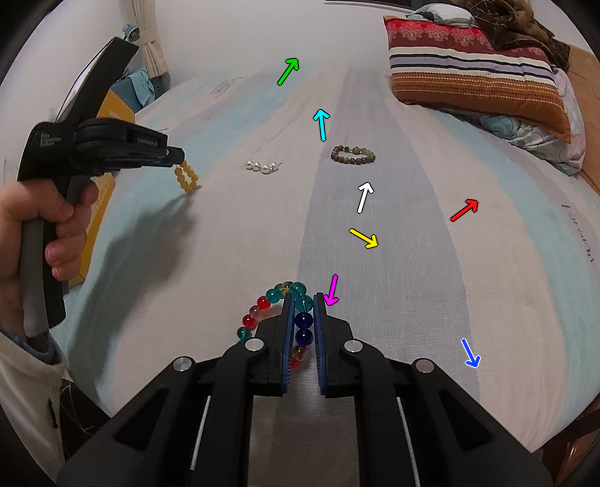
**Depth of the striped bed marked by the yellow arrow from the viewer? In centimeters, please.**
roughly 20.2 centimeters

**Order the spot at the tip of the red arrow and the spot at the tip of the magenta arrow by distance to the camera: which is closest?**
the spot at the tip of the magenta arrow

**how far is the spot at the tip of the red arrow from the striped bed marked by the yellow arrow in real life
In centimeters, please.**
roughly 17.2 centimeters

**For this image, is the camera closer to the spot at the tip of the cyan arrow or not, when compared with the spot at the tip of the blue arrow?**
no

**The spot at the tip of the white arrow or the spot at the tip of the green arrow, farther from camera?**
the spot at the tip of the green arrow

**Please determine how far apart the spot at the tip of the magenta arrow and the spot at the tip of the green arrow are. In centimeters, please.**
roughly 122.6 centimeters

